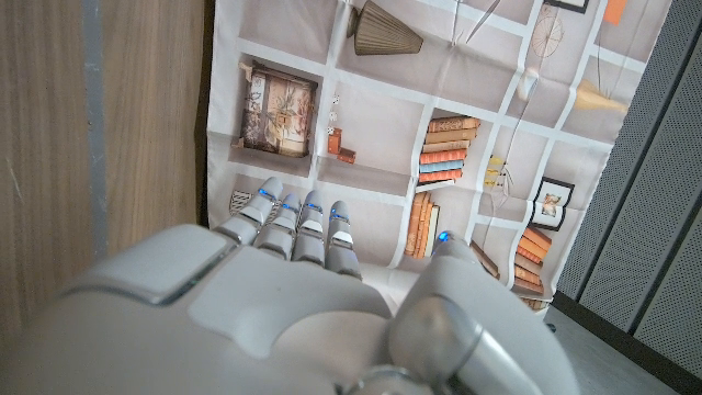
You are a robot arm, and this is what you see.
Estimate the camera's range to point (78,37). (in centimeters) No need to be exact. Roughly 19 cm
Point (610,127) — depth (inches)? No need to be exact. Roughly 21 in
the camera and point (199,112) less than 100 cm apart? Yes
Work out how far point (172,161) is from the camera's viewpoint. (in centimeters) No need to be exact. Roughly 36 cm
